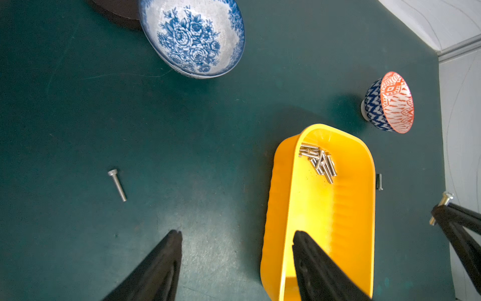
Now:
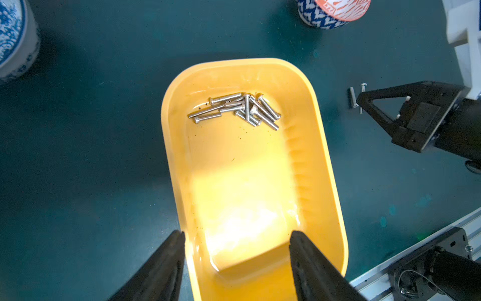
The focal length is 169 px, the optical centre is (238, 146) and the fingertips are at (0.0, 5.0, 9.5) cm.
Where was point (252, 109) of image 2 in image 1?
[322, 162]
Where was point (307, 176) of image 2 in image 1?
[346, 227]
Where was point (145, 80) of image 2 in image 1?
[263, 110]
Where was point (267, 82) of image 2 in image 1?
[336, 147]
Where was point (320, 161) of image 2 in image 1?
[364, 219]
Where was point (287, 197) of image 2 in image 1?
[323, 238]
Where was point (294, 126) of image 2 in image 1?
[346, 186]
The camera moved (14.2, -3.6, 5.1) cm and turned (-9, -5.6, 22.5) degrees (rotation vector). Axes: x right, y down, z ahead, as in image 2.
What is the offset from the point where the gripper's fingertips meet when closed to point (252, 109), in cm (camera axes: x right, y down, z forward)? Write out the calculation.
Same point in image 1: (322, 162)
Lens distortion: small
With the camera's turn undone = (322, 162) rotated by (9, 5.6, -22.5) degrees = (339, 97)
Parallax in x = 339 - 252 = 87 px
Pixels from centre = 339 - 238 = 101 px
Depth = (focal length · move right - pixels from centre · move ahead) / parallax = (169 · 14.2 - 101 · 5.1) / 87 = (2399.8 - 515.1) / 87 = 1884.7 / 87 = 21.7 cm
Right of the camera ≈ 1.9 cm
Down from the camera ≈ -4.4 cm
Offset = (right, down, depth) - fingertips = (1.9, -4.4, 21.7) - (0.0, 5.0, 9.5) = (1.9, -9.4, 12.2) cm
Would closing now pinch that exact spot? no
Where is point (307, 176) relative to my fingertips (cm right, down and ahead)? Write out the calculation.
Same point in image 1: (346, 227)
Lens distortion: small
With the camera's turn undone = (346, 227) rotated by (9, 5.6, -22.5) degrees = (384, 151)
Parallax in x = 384 - 307 = 77 px
Pixels from centre = 384 - 238 = 146 px
Depth = (focal length · move right - pixels from centre · move ahead) / parallax = (169 · 14.2 - 146 · 5.1) / 77 = (2399.8 - 744.6) / 77 = 1655.2 / 77 = 21.5 cm
Right of the camera ≈ 8.9 cm
Down from the camera ≈ 3.6 cm
Offset = (right, down, depth) - fingertips = (8.9, 3.6, 21.5) - (0.0, 5.0, 9.5) = (8.9, -1.4, 12.0) cm
Would closing now pinch that exact spot? no
